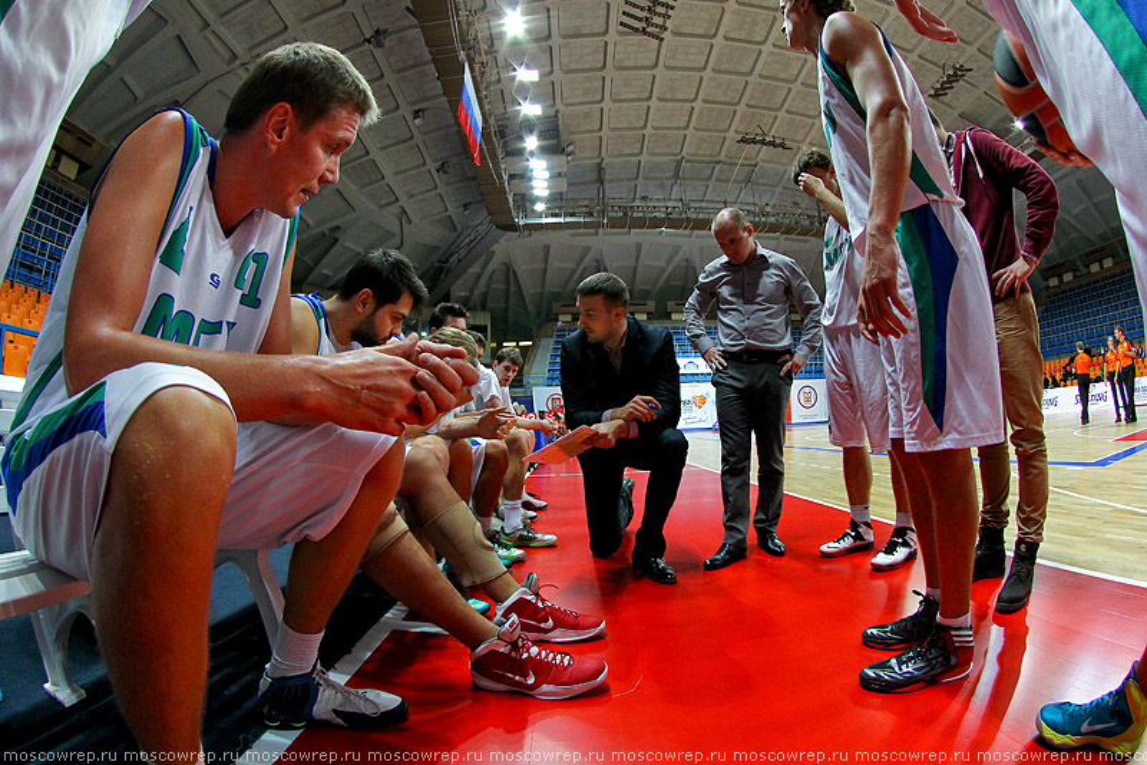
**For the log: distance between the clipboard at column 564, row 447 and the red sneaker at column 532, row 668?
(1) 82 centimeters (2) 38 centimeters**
1

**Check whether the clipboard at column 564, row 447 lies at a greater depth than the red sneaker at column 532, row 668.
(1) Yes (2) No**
1

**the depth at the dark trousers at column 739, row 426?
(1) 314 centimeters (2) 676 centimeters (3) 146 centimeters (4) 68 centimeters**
1

